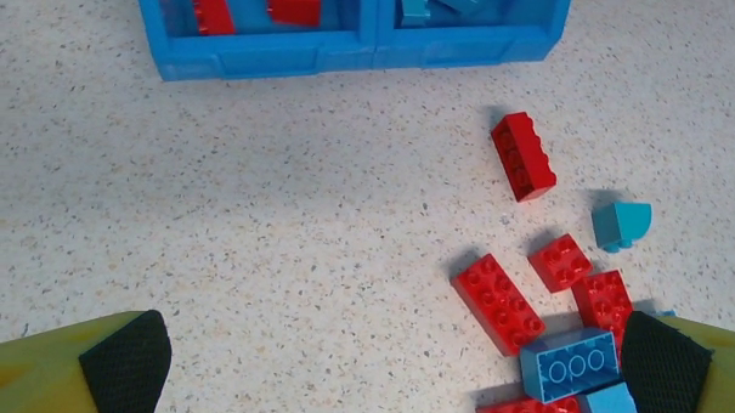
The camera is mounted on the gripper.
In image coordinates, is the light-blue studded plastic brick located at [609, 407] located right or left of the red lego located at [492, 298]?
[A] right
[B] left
[A] right
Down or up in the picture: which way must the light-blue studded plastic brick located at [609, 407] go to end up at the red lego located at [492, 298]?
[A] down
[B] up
[B] up
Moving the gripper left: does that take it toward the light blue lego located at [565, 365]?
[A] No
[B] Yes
[A] No
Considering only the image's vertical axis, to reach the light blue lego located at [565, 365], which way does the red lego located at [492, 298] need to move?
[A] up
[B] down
[B] down
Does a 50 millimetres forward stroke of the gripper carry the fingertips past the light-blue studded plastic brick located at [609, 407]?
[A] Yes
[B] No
[B] No
